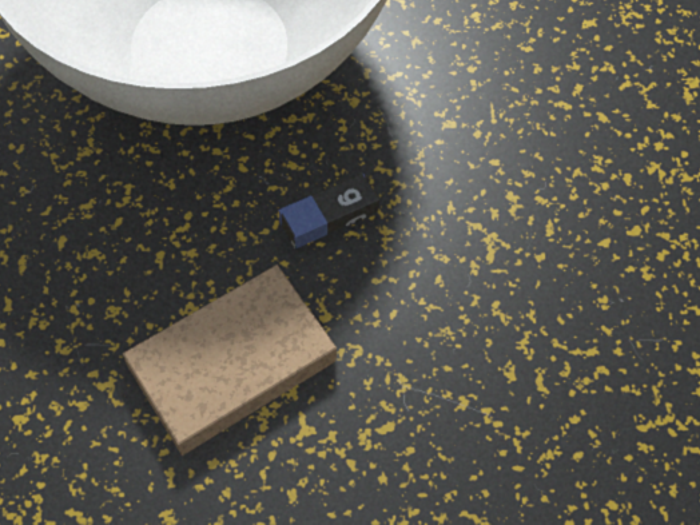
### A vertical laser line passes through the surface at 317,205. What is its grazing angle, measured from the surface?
approx. 90 deg

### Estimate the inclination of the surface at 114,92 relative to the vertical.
approx. 10 deg

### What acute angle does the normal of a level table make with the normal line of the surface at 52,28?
approx. 56 deg

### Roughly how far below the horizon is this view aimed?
approx. 63 deg

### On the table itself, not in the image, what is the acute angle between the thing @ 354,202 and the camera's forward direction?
approx. 59 deg

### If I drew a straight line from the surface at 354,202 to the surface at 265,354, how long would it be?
approx. 10.0cm

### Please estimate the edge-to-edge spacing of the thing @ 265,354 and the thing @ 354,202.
approx. 2.0cm

